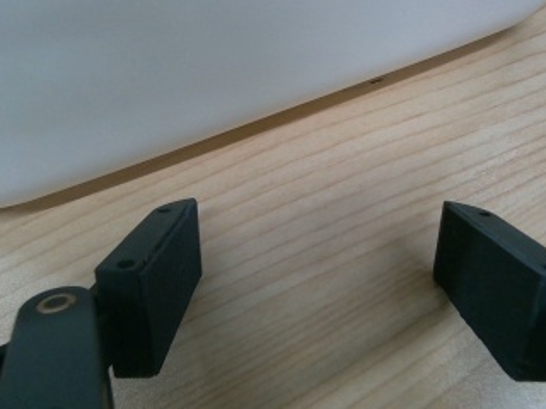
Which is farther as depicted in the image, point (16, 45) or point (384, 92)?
point (384, 92)

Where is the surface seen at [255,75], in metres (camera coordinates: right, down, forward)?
(-0.005, -0.036, 0.104)

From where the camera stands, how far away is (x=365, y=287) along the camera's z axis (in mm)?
104

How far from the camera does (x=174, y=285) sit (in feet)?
0.26

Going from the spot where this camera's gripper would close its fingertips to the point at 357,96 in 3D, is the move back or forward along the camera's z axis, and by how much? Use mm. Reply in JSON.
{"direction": "forward", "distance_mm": 26}

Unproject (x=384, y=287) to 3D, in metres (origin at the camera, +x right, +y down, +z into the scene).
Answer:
(0.032, 0.023, 0.104)

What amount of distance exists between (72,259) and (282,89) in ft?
0.26

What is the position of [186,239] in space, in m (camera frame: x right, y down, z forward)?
(-0.020, 0.008, 0.086)

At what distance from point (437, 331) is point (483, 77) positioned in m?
0.10

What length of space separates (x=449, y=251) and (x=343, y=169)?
0.157 feet

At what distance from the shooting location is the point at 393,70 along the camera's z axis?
5.17 inches

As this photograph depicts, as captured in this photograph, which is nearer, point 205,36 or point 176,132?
point 205,36

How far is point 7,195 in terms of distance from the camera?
4.08 inches

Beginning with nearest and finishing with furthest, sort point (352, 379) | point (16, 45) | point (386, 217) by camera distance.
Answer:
point (16, 45)
point (352, 379)
point (386, 217)

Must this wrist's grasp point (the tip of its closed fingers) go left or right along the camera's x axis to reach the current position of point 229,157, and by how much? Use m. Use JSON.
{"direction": "left", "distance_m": 0.028}

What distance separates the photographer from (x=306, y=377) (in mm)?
94

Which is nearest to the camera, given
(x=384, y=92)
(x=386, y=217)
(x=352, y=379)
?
(x=352, y=379)

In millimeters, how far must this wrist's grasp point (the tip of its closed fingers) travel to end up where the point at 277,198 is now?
16

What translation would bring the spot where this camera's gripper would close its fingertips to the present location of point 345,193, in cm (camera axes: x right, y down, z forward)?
(1.1, -1.1, 0.6)

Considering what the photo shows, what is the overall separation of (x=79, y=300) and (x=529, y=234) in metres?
0.12

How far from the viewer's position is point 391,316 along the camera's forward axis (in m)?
0.10

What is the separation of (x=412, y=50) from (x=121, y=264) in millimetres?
115

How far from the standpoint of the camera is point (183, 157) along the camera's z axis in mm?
127

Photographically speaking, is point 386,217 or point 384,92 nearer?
point 386,217

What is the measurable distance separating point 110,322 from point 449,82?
14.2 centimetres

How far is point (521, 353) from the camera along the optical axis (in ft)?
0.20

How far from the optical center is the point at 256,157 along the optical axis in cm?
12.6
